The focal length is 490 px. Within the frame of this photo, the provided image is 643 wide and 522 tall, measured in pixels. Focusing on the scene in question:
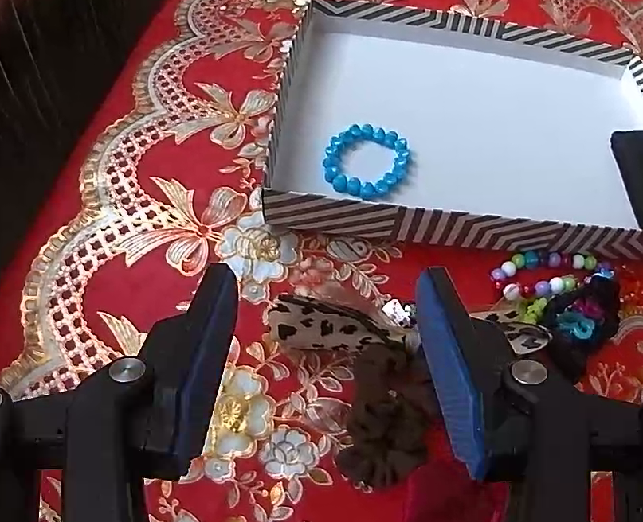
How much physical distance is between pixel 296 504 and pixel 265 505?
15 millimetres

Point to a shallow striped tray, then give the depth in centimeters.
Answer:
(491, 228), 27.7 centimeters

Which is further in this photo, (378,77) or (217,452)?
(378,77)

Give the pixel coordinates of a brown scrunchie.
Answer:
(385, 431)

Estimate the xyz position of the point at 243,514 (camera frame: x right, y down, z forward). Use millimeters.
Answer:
(-38, 128, 219)

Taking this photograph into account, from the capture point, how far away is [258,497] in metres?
0.224

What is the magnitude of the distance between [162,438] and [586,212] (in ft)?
1.089

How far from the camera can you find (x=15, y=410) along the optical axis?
0.075 metres

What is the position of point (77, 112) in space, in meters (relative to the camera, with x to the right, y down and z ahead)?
(-0.295, -0.167, 0.519)

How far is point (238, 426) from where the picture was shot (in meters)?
0.243

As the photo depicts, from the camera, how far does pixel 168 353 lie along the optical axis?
9.0 centimetres

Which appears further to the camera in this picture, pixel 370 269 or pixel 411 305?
pixel 370 269

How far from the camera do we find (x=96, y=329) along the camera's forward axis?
264 millimetres

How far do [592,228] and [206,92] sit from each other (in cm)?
30.1

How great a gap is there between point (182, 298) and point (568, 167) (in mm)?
292

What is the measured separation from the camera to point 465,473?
0.201 meters

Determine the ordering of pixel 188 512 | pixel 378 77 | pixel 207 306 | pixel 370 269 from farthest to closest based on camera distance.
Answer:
pixel 378 77 → pixel 370 269 → pixel 188 512 → pixel 207 306

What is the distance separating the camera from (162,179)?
32.1 centimetres

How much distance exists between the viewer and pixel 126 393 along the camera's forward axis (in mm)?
77

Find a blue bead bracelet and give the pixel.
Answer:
(367, 161)

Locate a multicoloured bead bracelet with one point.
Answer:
(537, 260)

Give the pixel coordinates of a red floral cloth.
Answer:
(140, 200)

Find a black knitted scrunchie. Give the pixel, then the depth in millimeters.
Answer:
(582, 320), 257 millimeters
